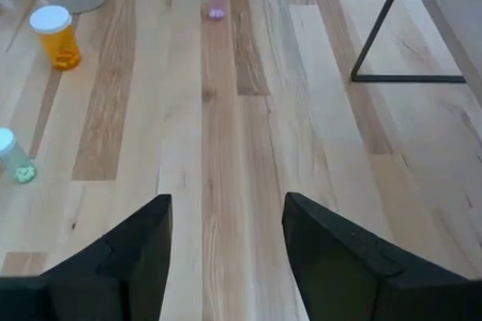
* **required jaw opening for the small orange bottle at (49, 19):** 4 cm.
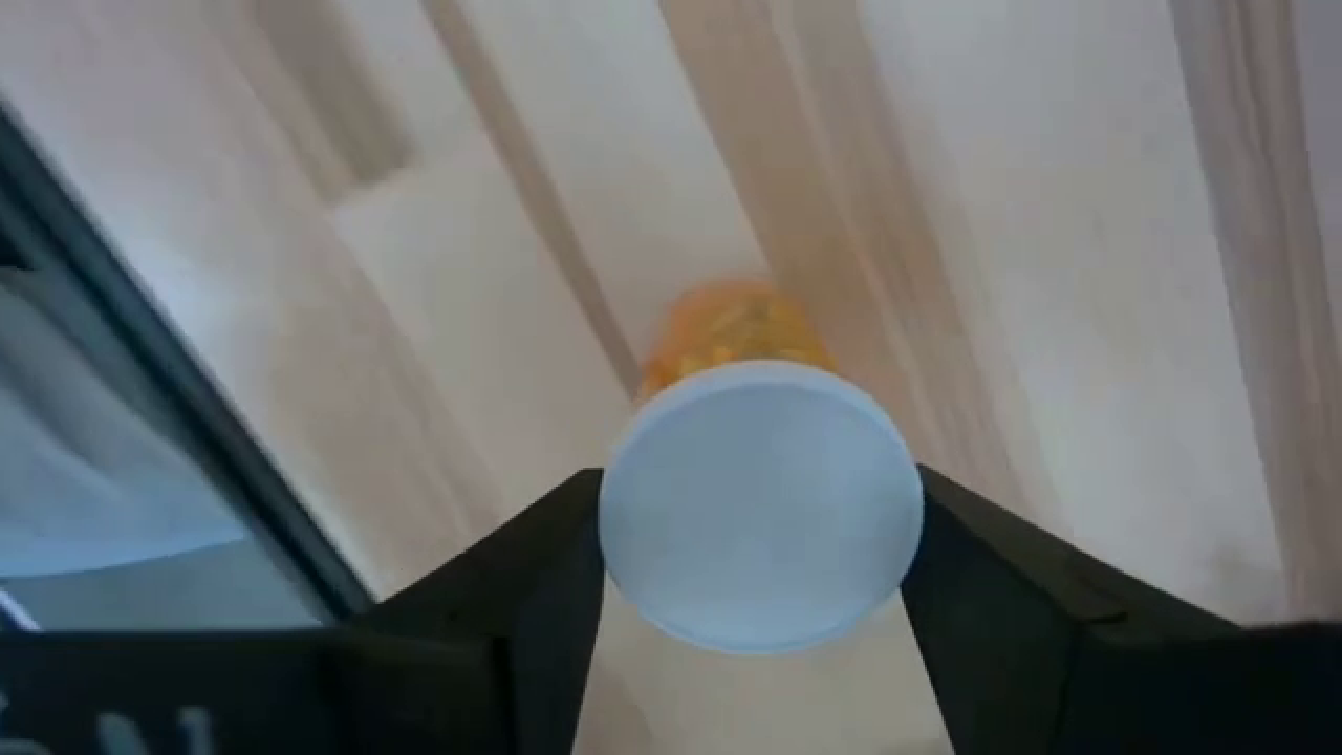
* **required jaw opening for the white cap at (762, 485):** 4 cm.
